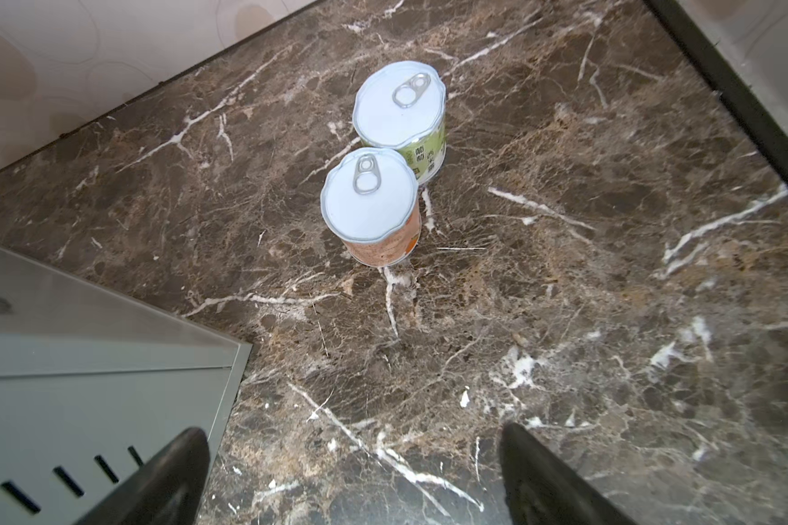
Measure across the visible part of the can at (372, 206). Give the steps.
True size ~ 7.2 cm
Edge pixels: (321, 211), (416, 203)
Apparent size = sqrt((416 - 321)**2 + (211 - 203)**2) = 95 px
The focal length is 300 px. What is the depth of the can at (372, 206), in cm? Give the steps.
Depth = focal length * true size / apparent size = 300 * 7.2 / 95 = 22.7 cm
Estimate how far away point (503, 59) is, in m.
0.295
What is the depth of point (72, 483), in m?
0.165
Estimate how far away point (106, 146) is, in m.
0.429
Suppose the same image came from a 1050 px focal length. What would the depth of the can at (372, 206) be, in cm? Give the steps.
Depth = focal length * true size / apparent size = 1050 * 7.2 / 95 = 79.6 cm
